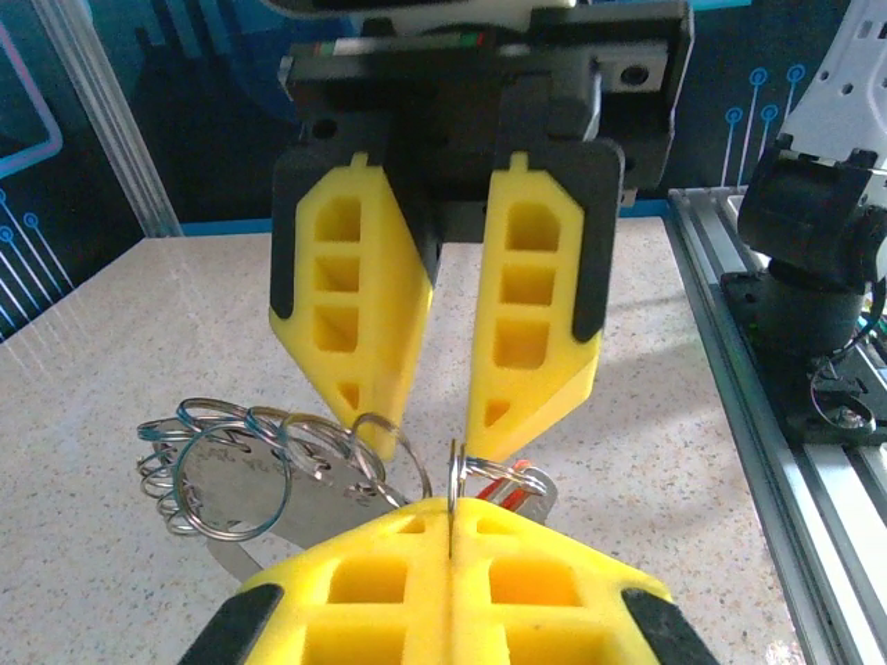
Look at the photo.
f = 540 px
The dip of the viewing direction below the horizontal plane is 35 deg.
